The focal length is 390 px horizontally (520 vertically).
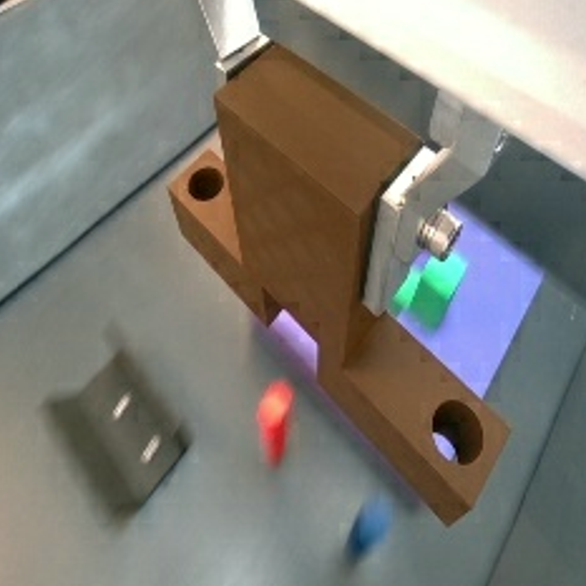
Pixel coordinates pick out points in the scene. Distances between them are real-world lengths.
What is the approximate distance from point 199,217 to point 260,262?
5.4cm

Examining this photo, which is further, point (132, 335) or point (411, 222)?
point (132, 335)

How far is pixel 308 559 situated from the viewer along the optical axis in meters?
0.36

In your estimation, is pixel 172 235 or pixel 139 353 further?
pixel 172 235

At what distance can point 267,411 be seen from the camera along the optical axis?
12.32 inches

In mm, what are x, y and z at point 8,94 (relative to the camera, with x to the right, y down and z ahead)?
(-337, -177, 463)

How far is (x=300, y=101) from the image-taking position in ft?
0.39

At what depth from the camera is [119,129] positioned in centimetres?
52.6

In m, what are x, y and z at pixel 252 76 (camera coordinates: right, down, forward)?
(-0.013, -0.052, 0.127)

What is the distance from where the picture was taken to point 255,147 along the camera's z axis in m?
0.12

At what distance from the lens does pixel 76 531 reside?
14.31 inches

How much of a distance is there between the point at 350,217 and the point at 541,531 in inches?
14.24

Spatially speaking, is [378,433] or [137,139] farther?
[137,139]

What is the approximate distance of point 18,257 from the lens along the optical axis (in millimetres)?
470

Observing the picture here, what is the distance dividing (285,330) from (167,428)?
0.14 meters

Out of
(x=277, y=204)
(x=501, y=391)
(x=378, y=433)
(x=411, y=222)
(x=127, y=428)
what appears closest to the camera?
(x=411, y=222)

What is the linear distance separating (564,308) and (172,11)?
59.9 cm

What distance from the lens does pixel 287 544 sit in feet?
1.19

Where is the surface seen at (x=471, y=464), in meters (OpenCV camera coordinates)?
(0.067, 0.048, 0.145)

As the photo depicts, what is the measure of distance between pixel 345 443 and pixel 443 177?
1.104ft

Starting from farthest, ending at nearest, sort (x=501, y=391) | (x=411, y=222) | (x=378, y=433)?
(x=501, y=391) > (x=378, y=433) > (x=411, y=222)

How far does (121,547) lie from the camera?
359 millimetres

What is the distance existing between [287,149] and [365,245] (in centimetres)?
3.1
